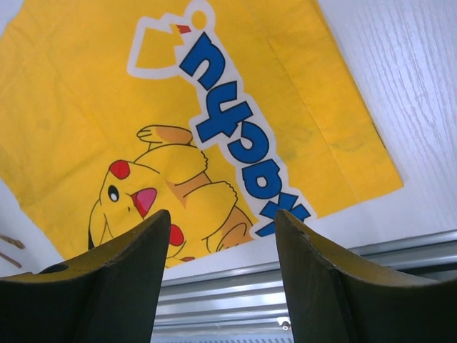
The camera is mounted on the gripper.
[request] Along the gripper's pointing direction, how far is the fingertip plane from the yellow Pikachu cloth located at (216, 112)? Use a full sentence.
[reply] Along where the gripper points, the separation between its tips and the yellow Pikachu cloth located at (216, 112) is 6.5 in.
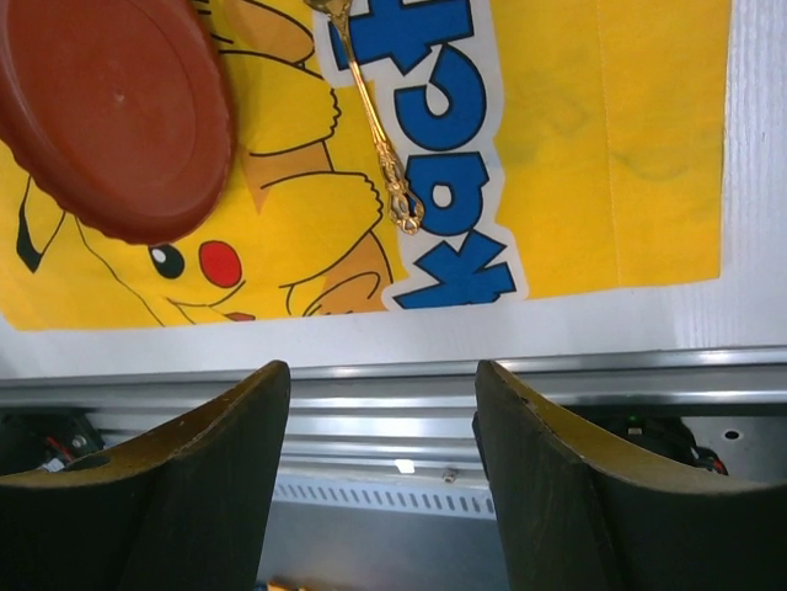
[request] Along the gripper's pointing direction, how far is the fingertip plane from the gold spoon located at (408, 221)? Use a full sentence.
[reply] Along where the gripper points, the separation between its tips and the gold spoon located at (408, 221) is 4.9 in.
